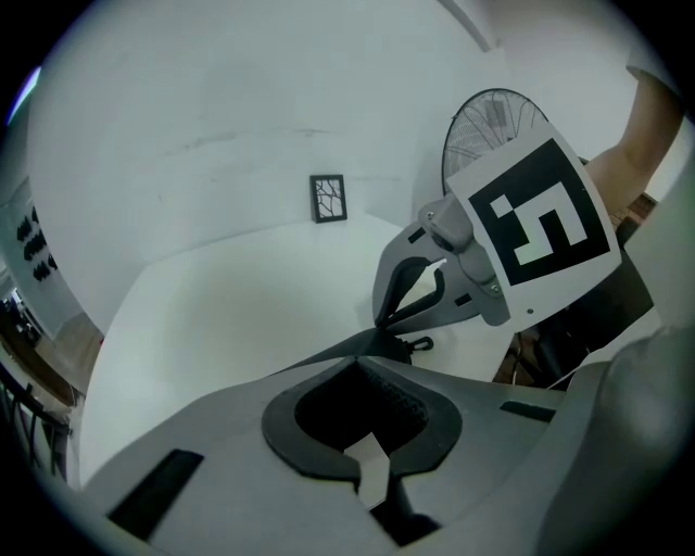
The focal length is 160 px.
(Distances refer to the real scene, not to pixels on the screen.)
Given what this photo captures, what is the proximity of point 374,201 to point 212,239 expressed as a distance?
59.2 cm

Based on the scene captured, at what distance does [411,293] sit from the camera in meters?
0.264

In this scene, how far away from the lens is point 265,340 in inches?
7.26

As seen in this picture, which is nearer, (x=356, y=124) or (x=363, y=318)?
(x=363, y=318)

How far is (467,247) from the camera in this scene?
0.298 feet

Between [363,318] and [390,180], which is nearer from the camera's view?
[363,318]

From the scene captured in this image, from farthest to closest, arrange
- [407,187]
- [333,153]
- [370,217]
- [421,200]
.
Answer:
[421,200] → [407,187] → [370,217] → [333,153]

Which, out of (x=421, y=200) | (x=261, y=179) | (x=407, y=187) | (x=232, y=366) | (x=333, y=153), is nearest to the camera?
(x=232, y=366)

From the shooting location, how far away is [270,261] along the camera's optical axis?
1.075 ft

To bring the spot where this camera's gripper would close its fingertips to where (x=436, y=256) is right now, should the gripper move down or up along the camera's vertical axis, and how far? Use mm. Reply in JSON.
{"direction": "up", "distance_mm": 69}

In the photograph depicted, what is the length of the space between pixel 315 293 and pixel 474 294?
8.38 inches

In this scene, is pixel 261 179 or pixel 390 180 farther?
pixel 390 180

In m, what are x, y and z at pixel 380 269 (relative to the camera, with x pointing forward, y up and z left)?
(0.163, 0.007, -0.029)

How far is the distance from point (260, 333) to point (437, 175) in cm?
101.8

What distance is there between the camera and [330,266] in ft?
1.051

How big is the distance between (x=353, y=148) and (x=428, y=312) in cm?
58.8

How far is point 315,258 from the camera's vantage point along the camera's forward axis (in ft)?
1.117

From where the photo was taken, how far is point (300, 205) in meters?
0.494

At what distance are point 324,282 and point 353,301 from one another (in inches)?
2.57

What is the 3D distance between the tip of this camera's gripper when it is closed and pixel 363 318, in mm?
113

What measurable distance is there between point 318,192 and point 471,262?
504mm

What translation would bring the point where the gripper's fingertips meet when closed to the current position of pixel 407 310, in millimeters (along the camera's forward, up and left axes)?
(42, 21, -46)

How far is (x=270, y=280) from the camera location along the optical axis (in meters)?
0.277

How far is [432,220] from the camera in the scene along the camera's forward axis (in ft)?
0.306

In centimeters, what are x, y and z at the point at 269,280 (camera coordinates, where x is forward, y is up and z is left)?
(27.7, -0.8, 14.7)

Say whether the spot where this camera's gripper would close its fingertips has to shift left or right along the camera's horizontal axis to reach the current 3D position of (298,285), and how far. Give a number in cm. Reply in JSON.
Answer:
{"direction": "left", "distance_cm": 9.9}

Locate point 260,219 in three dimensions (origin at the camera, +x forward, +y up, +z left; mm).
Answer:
(448, 173, 279)
